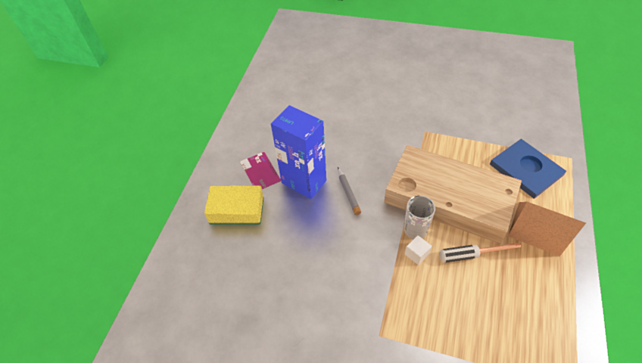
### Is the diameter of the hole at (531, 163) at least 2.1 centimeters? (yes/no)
yes

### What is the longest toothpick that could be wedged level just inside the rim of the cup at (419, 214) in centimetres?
4.3

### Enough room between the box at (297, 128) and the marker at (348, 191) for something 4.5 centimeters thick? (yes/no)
no

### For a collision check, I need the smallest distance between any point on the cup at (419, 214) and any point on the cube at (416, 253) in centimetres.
0.7

